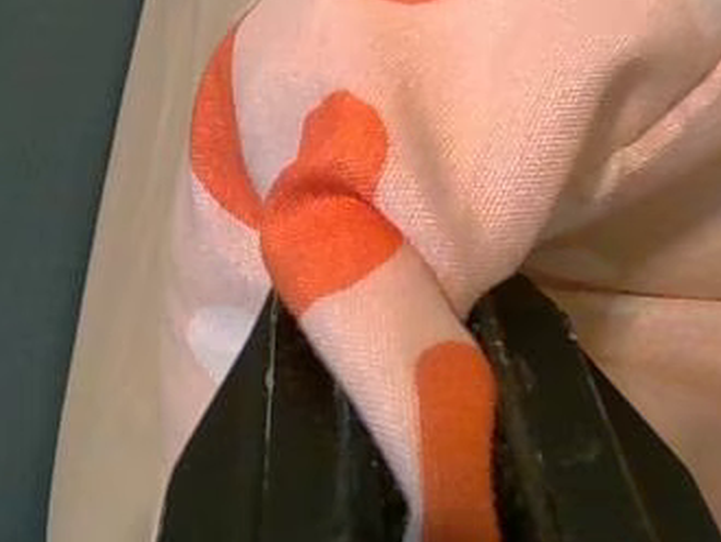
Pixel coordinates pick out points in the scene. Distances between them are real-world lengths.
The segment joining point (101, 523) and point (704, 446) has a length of 23 inches.
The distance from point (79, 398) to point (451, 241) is 27 inches.
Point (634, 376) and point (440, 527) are 2 inches apart.
